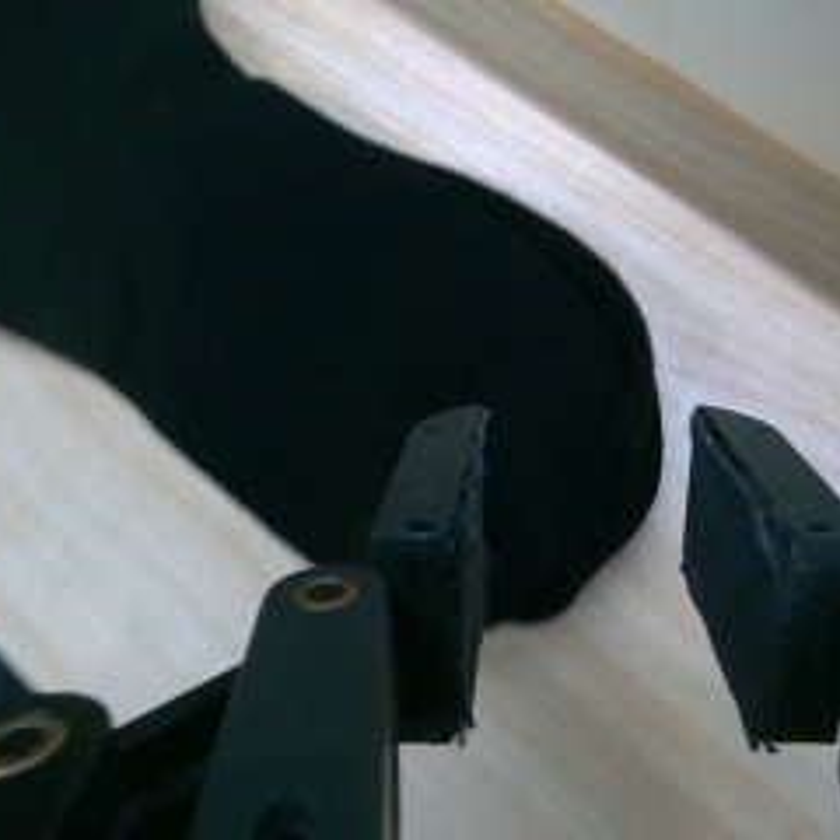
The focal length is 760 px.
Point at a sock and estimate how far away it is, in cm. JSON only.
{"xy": [306, 292], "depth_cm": 17.4}
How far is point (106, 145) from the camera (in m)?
0.189
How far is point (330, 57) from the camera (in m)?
0.187
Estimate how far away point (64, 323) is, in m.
0.180
